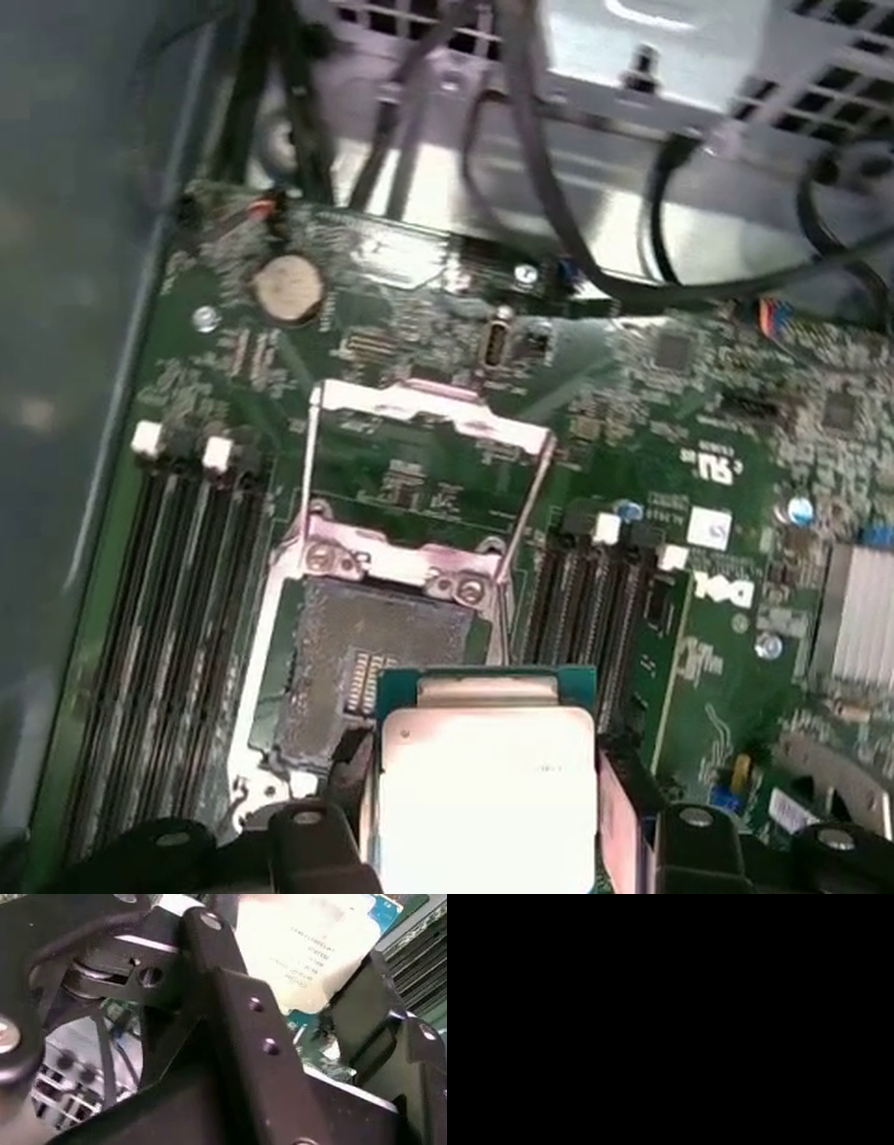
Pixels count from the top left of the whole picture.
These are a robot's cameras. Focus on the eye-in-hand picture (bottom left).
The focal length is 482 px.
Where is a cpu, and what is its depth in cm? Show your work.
Pixel: (313, 928)
Edges: (240, 897), (356, 967)
Span in pixels = √((356 − 240)² + (967 − 897)²) = 135 px
Actual span ≈ 4.3 cm
Distance = focal length × actual span ÷ span in pixels = 482 × 4.3 ÷ 135 = 15.4 cm
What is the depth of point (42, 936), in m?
0.083
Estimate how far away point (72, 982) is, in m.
0.102
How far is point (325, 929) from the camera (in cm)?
14.5
